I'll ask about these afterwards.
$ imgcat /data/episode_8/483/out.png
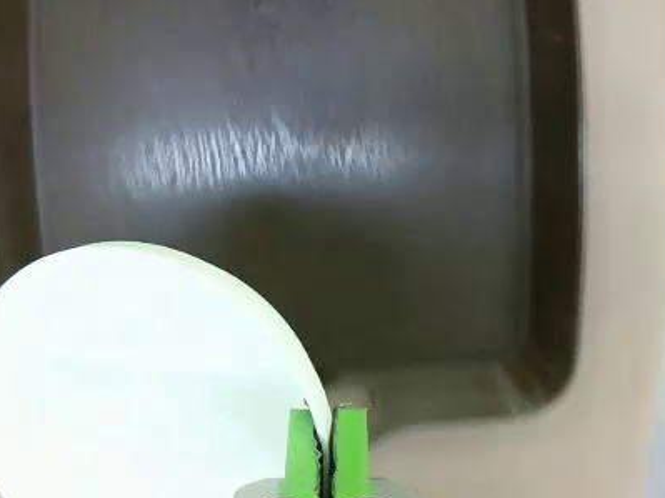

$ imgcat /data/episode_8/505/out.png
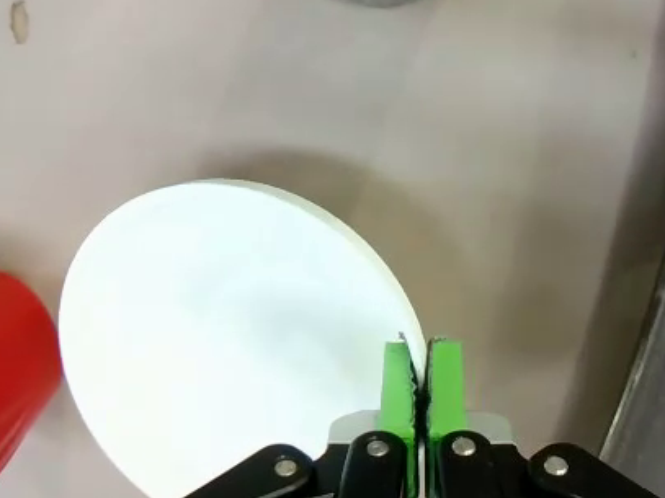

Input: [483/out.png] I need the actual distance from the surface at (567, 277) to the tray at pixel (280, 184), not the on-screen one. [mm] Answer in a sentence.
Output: I'd say 145 mm.
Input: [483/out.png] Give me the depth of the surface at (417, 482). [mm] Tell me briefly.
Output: 319 mm.
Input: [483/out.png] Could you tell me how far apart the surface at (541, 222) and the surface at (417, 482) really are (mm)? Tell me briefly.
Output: Straight line: 157 mm.
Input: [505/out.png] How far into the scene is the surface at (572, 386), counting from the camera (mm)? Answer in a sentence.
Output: Its depth is about 190 mm.
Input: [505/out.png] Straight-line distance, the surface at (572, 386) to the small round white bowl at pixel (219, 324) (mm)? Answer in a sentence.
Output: My estimate is 119 mm.
